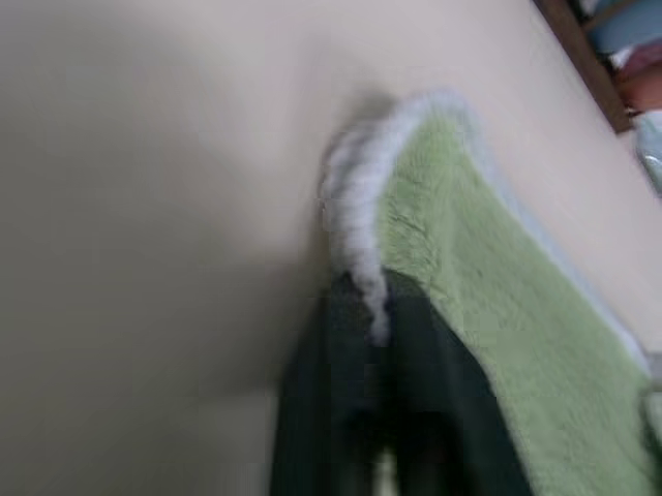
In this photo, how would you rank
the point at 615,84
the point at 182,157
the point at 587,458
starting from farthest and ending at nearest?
1. the point at 615,84
2. the point at 587,458
3. the point at 182,157

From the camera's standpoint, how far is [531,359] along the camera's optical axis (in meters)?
0.128

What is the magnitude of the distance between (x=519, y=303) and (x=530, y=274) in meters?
0.015

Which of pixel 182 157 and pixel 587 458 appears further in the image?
pixel 587 458

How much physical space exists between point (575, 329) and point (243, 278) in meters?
0.133

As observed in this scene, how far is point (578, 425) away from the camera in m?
0.135

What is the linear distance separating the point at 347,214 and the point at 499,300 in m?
0.063

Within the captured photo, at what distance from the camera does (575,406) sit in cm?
13.7

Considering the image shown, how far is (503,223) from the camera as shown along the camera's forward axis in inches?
5.46

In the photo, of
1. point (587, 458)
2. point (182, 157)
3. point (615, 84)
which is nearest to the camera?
point (182, 157)

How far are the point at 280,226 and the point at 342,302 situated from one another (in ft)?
0.103

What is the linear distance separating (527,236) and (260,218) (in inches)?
4.07

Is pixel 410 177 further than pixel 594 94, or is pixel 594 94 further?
pixel 594 94

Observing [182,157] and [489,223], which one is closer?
[182,157]

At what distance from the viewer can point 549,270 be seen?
15.3 centimetres

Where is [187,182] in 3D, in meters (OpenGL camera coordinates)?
(-0.031, 0.015, -0.088)

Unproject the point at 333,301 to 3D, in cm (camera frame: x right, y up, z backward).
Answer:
(0.0, -0.9, -7.3)

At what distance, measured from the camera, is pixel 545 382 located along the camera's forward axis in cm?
12.9

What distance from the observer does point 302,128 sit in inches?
4.30

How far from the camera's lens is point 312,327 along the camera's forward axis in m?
0.070

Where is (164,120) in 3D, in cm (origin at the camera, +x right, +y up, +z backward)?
(-3.6, 2.8, -8.9)

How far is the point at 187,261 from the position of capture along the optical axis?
0.083 metres
